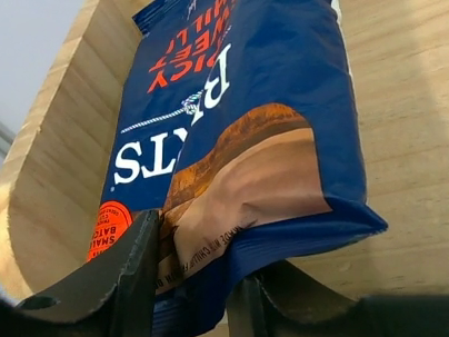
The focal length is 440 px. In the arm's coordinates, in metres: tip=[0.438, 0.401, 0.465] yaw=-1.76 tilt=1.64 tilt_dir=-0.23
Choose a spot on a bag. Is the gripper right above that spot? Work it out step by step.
Bag: pixel (237, 140)
Going straight down, the gripper lands at: (188, 221)
Gap right in the picture: about 0.034 m
Gap up in the picture: about -0.006 m (as if seen from straight overhead; perspective puts the point's pixel above the landing spot)
Picture right, in the arm's axes = (cos(yaw), sin(yaw)) = (cos(-1.76), sin(-1.76)) = (-0.188, -0.982)
Picture up, in the arm's axes = (-sin(yaw), cos(yaw)) = (0.982, -0.188)
Move = gap right * picture right + gap up * picture up = 0.034 * (-0.188, -0.982) + (-0.006) * (0.982, -0.188) = (-0.012, -0.032) m
Goal = tip + move = (0.438, 0.401) + (-0.012, -0.032) = (0.426, 0.369) m
Length of the move = sqrt((-0.012)^2 + (-0.032)^2) = 0.034 m
Lined up (within 0.02 m)? 0.034 >= 0.02, so no
